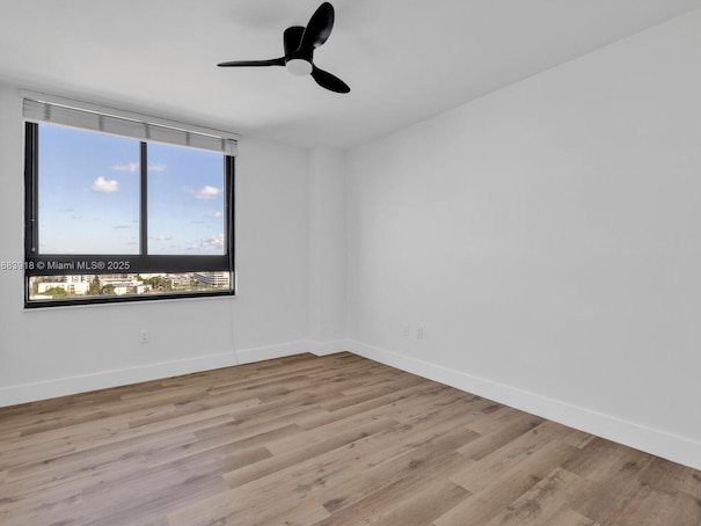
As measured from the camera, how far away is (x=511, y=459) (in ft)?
6.90

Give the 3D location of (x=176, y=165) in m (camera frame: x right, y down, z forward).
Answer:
(-1.77, -0.99, 3.80)

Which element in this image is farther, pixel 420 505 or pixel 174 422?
pixel 174 422

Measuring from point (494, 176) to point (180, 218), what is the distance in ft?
9.87

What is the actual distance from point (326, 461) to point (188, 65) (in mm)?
2711

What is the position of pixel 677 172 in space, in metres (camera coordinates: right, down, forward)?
(1.84, -0.51, 2.08)

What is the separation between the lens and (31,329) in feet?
9.83

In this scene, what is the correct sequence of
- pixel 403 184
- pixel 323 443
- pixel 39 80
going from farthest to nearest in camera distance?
1. pixel 403 184
2. pixel 39 80
3. pixel 323 443

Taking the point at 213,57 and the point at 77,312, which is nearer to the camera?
the point at 213,57

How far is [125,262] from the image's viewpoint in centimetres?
344

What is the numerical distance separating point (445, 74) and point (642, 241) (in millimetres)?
1701

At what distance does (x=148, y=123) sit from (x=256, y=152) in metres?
1.10

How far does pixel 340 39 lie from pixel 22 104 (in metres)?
2.58

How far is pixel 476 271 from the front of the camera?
3135 mm

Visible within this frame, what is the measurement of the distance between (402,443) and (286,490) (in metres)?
0.79

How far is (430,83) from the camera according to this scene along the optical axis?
2.85 m

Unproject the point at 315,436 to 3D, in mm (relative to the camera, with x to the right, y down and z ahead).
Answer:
(-223, 1117, 2385)

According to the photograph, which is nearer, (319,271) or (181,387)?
(181,387)

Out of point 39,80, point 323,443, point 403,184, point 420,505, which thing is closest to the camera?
point 420,505

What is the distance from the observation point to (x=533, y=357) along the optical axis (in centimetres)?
274

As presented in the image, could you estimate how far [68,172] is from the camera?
128 inches

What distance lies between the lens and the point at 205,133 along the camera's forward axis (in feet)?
12.3

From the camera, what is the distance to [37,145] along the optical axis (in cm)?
307
